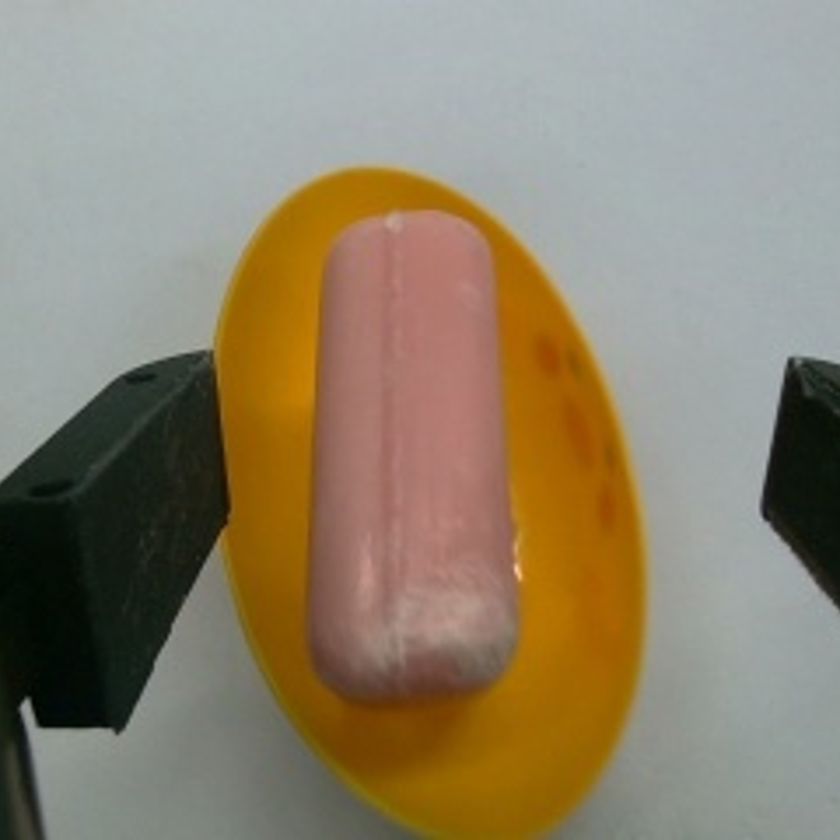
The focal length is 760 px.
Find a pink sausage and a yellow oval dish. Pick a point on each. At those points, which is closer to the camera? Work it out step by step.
Pink sausage: at (407, 456), depth ~ 11.5 cm
Yellow oval dish: at (582, 579), depth ~ 13.9 cm
Comparison: 11.5 < 13.9
Closer to the camera: pink sausage
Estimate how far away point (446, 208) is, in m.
0.16
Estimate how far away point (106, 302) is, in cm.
20.6
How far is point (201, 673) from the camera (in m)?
0.17
